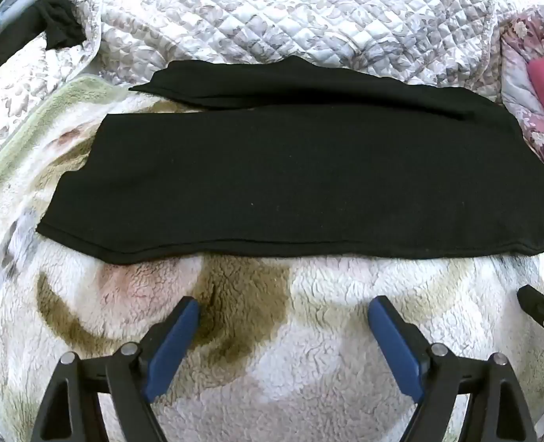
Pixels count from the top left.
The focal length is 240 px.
A string stretched from the fleece blanket at x=325, y=375 to the black pants at x=286, y=182 would measure 11.3 cm.
From the point at x=400, y=189 to the point at x=319, y=218 it is 5.9 cm.
The vector from the point at x=182, y=231 to the point at x=346, y=246 has a length of 9.1 cm.
From the camera's viewpoint, the closer of the point at x=319, y=218 and the black pants at x=286, y=182 is the point at x=319, y=218.
The scene depth at the fleece blanket at x=325, y=375 is 8.7 cm.
